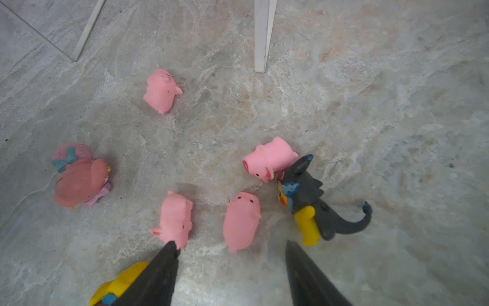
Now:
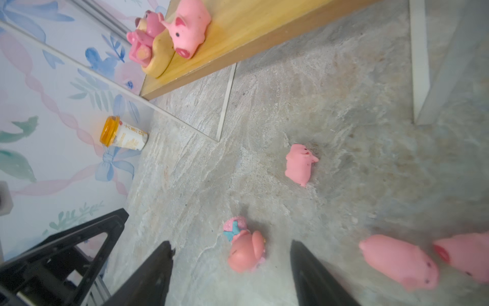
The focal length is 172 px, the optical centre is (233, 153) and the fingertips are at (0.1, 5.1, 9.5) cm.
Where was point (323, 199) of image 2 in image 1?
[179, 129]
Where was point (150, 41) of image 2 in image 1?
out of view
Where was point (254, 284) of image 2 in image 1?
[92, 220]
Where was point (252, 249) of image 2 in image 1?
[88, 178]
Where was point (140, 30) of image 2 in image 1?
out of view
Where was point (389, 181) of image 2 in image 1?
[230, 114]
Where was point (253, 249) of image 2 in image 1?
[90, 178]
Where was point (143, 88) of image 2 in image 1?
out of view
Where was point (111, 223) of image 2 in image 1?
out of view
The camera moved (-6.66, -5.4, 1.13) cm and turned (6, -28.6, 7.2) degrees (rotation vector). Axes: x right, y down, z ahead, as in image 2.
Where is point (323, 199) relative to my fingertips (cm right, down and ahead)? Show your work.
Same point in image 1: (179, 129)
Lens distortion: small
Corrected for the turn = (179, 129) rotated by (-6, 28.6, -7.2) degrees = (266, 149)
Shift in x = 266 − 323 = -57 px
Pixels from centre = 266 − 233 = 33 px
Depth = (focal length × move right − pixels from centre × move ahead) ÷ shift = (172 × (-6.66) − 33 × 1.13) ÷ (-57) = (-1145.52 − 37.29) ÷ (-57) = -1182.81 ÷ (-57) = 20.8 cm
Right of the camera ≈ 10.9 cm
Down from the camera ≈ 5.3 cm
Offset = (right, down, depth) − fingertips = (10.9, 5.3, 20.8) − (0.1, 5.1, 9.5) = (10.8, 0.2, 11.3) cm
Between the fingers? no
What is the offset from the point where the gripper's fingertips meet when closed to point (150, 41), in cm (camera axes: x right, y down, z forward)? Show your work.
Same point in image 1: out of view, so can't triangulate
Estimated depth ≈ 18.2 cm
Right of the camera ≈ -8.8 cm
Down from the camera ≈ -11.0 cm
Offset = (right, down, depth) − fingertips = (-8.8, -11.0, 18.2) − (0.1, 5.1, 9.5) = (-8.9, -16.1, 8.7) cm
Between the fingers? no
